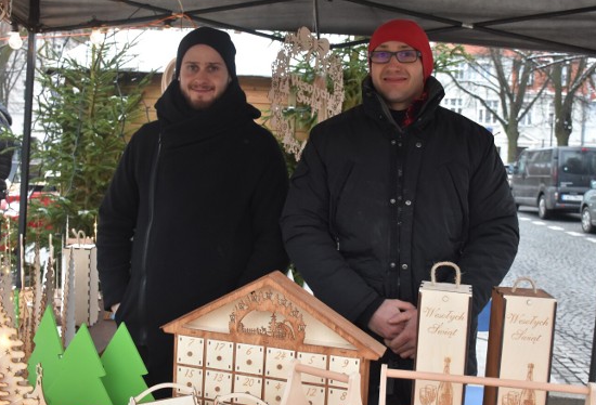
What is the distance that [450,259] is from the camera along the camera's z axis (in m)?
1.64

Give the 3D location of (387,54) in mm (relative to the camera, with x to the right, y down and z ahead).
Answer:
(231, -383, 1700)

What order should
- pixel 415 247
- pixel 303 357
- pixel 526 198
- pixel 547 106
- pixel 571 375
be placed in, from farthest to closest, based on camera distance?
pixel 547 106, pixel 526 198, pixel 571 375, pixel 415 247, pixel 303 357

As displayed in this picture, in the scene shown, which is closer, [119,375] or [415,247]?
[119,375]

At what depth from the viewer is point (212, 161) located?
1.89 metres

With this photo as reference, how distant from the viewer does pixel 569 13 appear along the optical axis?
273 cm

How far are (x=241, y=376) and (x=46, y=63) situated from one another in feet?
15.5

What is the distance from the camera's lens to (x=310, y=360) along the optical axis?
3.70 ft

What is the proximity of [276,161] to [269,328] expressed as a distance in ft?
2.86

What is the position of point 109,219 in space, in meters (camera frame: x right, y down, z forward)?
(-0.58, 0.05, 2.02)

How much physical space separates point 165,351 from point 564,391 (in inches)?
45.4

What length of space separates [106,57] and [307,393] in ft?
14.2

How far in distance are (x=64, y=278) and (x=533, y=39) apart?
233 cm

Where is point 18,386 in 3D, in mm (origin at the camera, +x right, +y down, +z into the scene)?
(-466, 307, 1104)

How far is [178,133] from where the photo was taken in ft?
6.19

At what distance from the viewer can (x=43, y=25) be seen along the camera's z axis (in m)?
3.35

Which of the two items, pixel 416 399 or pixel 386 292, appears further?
pixel 386 292

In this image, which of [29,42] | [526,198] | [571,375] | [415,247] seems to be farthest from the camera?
[526,198]

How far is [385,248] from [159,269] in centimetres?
64

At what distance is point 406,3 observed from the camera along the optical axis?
2951 mm

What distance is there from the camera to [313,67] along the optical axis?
3.19 meters

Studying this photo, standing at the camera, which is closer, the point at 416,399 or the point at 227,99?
the point at 416,399

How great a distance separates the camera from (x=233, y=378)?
3.84ft
